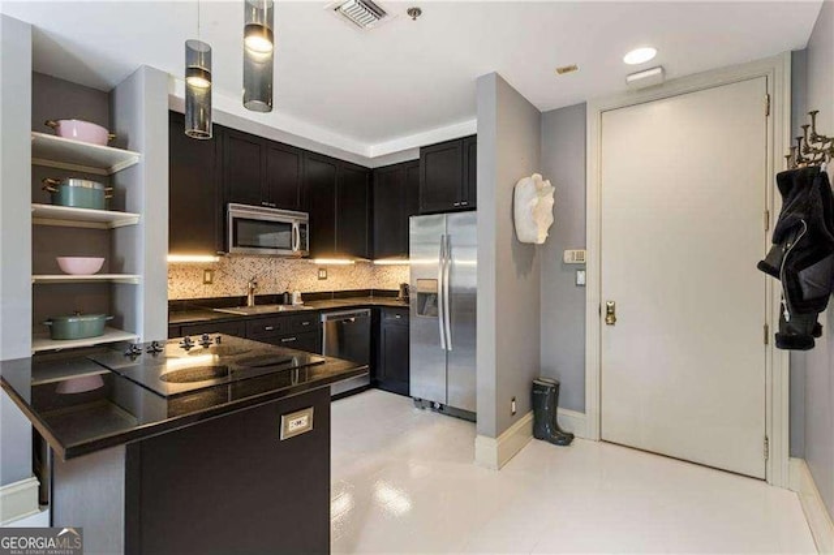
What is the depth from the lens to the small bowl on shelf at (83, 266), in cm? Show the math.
Edges: (56, 260), (105, 261)
Physical size across the view ~ 29.7 cm
Apparent size = sqrt((105 - 56)**2 + (261 - 260)**2) = 49 px
Focal length ~ 410 px
Distance = focal length * physical size / apparent size = 410 * 29.7 / 49 = 248.5 cm
